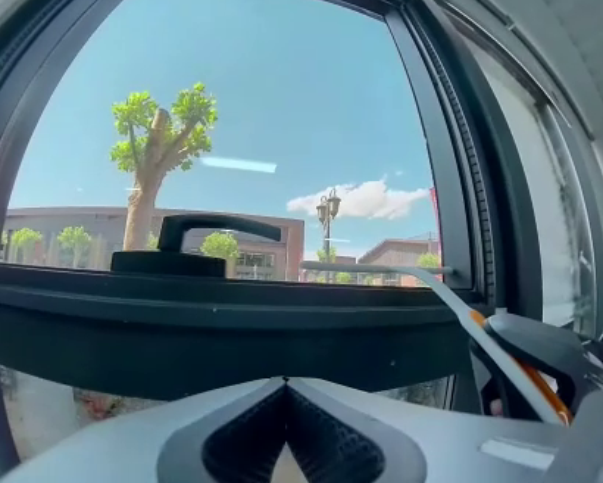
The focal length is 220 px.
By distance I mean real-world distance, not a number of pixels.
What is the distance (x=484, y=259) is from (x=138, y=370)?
0.39m

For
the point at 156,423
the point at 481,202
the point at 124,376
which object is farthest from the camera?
the point at 481,202

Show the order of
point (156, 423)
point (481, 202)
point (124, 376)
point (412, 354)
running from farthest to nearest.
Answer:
point (481, 202) → point (412, 354) → point (124, 376) → point (156, 423)

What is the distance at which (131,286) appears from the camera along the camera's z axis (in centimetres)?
14.0

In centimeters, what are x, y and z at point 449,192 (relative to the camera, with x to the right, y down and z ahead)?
(22.4, -7.9, 31.0)

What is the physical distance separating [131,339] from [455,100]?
1.706 feet

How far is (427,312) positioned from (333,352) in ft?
0.32

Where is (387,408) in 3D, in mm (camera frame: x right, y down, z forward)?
(33, 61, 67)

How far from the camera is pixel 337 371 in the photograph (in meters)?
0.16

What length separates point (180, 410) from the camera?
6.0 centimetres

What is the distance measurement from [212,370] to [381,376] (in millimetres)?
143

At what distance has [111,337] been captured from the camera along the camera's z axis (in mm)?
124

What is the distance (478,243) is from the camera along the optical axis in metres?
0.26

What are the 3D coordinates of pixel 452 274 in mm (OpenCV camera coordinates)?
(215, 42, 285)

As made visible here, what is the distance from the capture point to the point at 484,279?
24.6cm

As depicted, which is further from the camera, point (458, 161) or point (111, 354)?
point (458, 161)

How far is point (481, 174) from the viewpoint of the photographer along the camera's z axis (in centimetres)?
26.9

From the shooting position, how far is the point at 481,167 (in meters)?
0.27

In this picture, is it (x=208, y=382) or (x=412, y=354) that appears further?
(x=412, y=354)

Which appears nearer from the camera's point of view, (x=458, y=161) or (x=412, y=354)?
(x=412, y=354)

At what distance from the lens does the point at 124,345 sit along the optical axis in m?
0.13

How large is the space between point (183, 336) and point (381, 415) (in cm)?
13.6

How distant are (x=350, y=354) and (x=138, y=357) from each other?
0.17m
